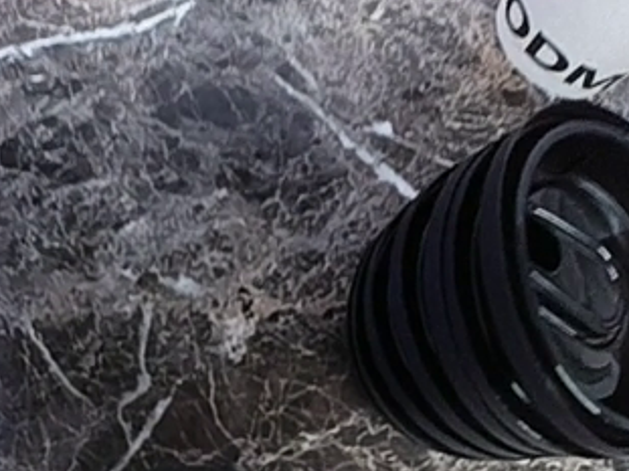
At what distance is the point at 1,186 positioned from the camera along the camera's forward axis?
9.60 inches

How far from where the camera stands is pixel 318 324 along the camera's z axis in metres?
0.25

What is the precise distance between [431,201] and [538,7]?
12.1 cm

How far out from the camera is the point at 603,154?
0.585 ft

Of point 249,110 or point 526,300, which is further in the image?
point 249,110

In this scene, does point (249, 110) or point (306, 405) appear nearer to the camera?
point (306, 405)

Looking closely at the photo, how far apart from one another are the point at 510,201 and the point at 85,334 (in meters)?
0.15

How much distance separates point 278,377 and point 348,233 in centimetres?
5.9

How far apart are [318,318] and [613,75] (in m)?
0.16

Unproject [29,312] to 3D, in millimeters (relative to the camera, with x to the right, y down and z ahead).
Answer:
(-102, 26, 233)

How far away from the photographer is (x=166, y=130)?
0.853 feet

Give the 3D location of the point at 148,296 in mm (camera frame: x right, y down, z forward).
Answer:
(-59, 21, 241)

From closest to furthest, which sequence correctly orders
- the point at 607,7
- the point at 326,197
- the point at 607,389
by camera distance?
1. the point at 607,389
2. the point at 607,7
3. the point at 326,197

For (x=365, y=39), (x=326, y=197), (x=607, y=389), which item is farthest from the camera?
(x=365, y=39)

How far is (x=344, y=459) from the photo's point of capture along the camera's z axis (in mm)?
236

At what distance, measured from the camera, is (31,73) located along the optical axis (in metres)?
0.26

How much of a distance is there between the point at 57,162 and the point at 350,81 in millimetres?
120

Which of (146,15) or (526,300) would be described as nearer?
(526,300)

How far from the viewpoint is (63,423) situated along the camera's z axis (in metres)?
0.22

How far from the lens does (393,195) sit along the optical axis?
267mm

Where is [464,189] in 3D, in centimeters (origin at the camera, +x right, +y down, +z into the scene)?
(3.6, -1.2, 16.5)

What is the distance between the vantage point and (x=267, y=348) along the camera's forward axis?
243 mm

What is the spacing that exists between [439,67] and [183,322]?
150 millimetres
